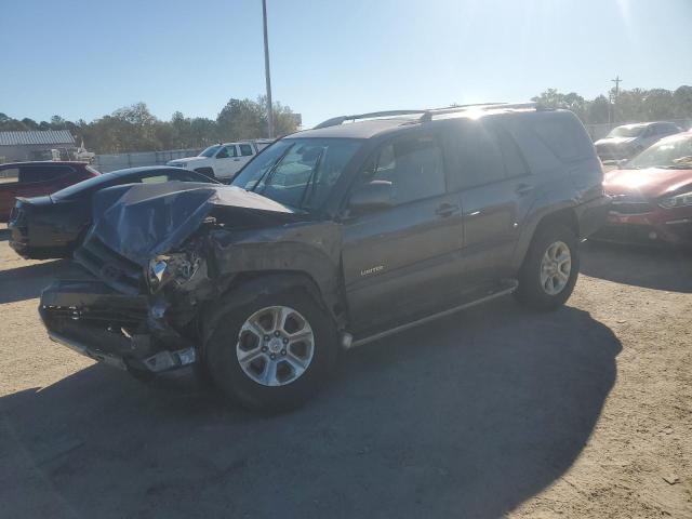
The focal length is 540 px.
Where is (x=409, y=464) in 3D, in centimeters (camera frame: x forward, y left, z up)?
(306, -36, -116)

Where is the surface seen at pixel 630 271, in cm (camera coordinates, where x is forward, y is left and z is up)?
(668, -353, -15)

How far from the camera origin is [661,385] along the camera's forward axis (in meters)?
3.84

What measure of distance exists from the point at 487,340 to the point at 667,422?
1.65m

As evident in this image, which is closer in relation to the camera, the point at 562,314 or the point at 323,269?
the point at 323,269

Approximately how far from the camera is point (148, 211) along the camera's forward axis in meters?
3.91

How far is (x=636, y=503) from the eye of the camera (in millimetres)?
2680

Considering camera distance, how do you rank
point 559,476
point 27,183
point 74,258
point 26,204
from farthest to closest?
point 27,183 → point 26,204 → point 74,258 → point 559,476

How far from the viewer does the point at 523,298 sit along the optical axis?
17.5 ft

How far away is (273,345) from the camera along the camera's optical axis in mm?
3611

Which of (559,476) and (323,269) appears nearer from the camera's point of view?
(559,476)

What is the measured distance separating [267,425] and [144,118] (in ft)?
227

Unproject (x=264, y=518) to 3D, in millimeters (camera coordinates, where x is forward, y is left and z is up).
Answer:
(2676, 405, -1285)

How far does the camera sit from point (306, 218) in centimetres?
383

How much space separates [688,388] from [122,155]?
141 ft

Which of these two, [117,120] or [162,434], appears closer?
[162,434]

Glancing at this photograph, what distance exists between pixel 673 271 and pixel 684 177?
5.10 feet

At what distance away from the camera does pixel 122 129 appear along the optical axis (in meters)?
65.7

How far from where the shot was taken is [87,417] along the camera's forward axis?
379 centimetres

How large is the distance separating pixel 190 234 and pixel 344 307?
4.01ft

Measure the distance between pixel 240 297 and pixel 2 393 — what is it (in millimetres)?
2365

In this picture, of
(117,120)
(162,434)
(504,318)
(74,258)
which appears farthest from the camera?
(117,120)

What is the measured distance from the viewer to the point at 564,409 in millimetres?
3566
